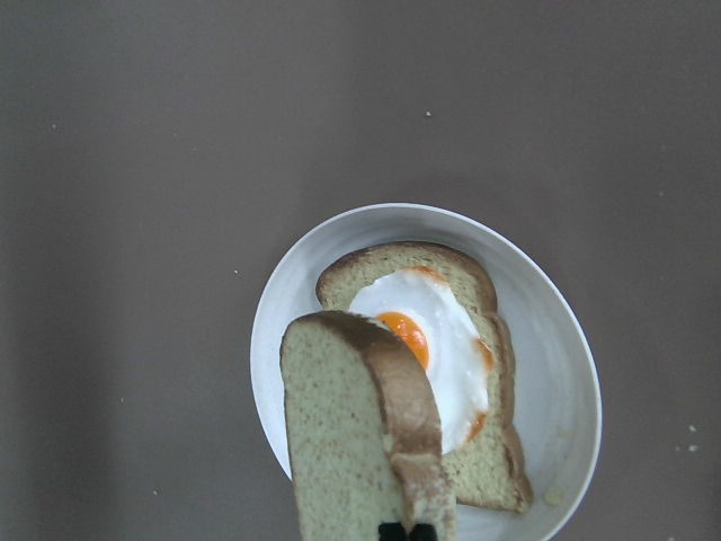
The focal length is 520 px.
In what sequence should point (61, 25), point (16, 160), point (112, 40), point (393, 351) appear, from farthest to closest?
point (16, 160), point (61, 25), point (112, 40), point (393, 351)

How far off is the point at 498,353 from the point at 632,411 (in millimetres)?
69

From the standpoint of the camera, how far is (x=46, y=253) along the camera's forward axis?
45.7 cm

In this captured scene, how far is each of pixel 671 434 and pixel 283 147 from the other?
0.858ft

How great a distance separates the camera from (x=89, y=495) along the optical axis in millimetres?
477

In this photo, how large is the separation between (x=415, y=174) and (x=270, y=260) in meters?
0.12

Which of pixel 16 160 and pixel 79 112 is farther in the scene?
pixel 16 160

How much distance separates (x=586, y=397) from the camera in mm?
245

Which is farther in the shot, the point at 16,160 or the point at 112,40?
the point at 16,160

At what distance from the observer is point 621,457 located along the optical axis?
25.7 centimetres

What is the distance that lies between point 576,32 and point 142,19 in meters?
0.29

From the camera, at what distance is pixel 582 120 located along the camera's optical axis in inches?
9.64

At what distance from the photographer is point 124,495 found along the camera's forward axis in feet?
1.48

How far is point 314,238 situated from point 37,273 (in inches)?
12.49

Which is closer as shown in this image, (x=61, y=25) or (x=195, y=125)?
(x=195, y=125)

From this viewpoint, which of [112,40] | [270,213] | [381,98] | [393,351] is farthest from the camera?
[112,40]

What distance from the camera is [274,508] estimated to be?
370mm

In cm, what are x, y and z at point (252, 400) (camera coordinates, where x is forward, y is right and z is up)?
(36.7, -7.7, -9.3)

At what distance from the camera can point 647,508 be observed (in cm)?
25.4

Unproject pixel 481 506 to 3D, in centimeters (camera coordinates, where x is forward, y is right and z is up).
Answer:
(27.5, 6.3, -12.5)

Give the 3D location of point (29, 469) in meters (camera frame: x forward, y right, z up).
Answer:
(0.521, -0.334, -0.202)

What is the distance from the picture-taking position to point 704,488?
0.24 metres

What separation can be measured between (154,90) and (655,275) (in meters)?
0.34
